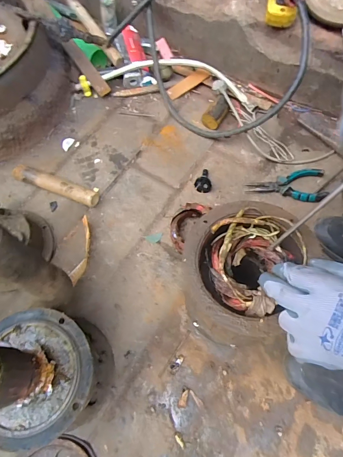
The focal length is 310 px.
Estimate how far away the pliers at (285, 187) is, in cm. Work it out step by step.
Opposite edges: (245, 186), (328, 193)
Real span parallel to the image plane ≈ 16.5 cm
Apparent span = √((328 − 245)² + (193 − 186)²) = 83 px
Depth = focal length × real span ÷ apparent span = 310 × 16.5 ÷ 83 = 61.6 cm
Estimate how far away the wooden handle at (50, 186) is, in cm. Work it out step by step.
Opposite edges: (13, 170), (98, 201)
Real span parallel to the image plane ≈ 18.4 cm
Apparent span = √((98 − 13)² + (201 − 170)²) = 90 px
Depth = focal length × real span ÷ apparent span = 310 × 18.4 ÷ 90 = 63.4 cm
